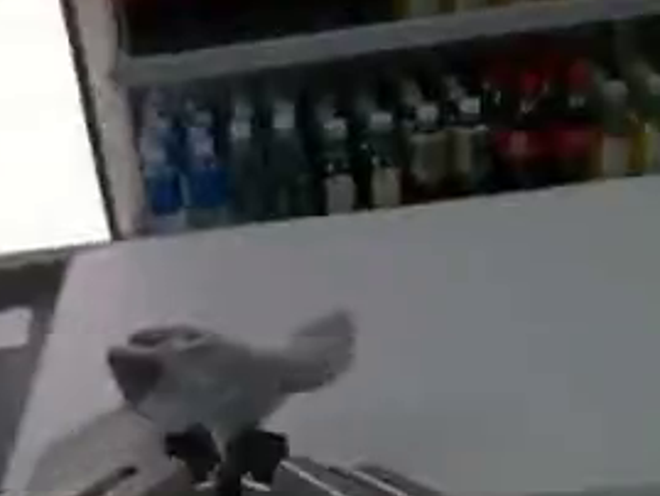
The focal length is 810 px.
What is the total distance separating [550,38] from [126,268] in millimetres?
1117

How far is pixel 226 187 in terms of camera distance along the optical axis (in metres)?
1.333

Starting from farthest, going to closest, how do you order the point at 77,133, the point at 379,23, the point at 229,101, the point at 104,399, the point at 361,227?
the point at 77,133
the point at 229,101
the point at 379,23
the point at 361,227
the point at 104,399

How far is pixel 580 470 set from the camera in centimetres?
34.4

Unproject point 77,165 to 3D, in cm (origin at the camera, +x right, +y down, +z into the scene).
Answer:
(-63.6, -20.7, 196.2)

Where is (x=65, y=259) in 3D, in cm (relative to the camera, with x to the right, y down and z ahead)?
(-70.8, 3.0, 207.9)

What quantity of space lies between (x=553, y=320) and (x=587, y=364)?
0.038 meters

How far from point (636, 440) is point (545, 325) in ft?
0.282

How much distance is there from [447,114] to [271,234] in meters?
0.870

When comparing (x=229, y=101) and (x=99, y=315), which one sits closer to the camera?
(x=99, y=315)

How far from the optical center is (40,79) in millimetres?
1858

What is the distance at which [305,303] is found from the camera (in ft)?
1.513

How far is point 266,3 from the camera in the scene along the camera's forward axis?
1.242 m

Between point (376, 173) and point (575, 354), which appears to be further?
point (376, 173)

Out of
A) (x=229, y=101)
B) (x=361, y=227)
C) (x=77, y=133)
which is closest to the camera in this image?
(x=361, y=227)

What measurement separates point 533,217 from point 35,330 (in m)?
1.557

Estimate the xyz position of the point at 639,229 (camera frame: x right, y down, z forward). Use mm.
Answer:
(175, -11, 511)

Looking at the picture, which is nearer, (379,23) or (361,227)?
(361,227)

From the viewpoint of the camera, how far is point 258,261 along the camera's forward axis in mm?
507

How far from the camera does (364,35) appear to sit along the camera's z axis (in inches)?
49.74

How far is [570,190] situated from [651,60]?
1.007 meters

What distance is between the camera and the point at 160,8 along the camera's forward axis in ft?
3.995

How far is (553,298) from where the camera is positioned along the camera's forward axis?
45.4 cm
